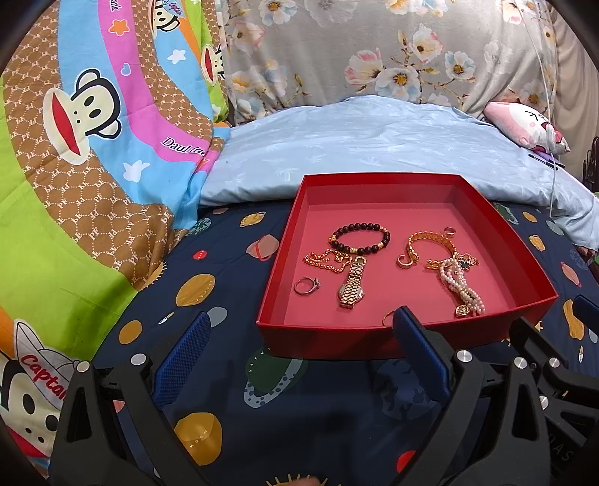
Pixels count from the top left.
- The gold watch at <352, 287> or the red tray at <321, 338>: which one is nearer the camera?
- The red tray
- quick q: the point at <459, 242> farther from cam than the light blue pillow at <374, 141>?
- No
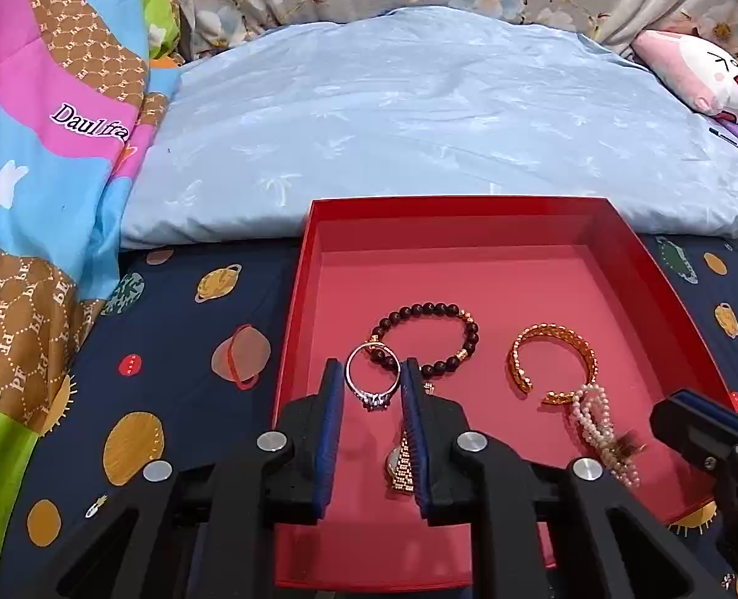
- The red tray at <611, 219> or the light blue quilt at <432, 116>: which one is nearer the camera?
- The red tray
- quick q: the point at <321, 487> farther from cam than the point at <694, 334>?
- No
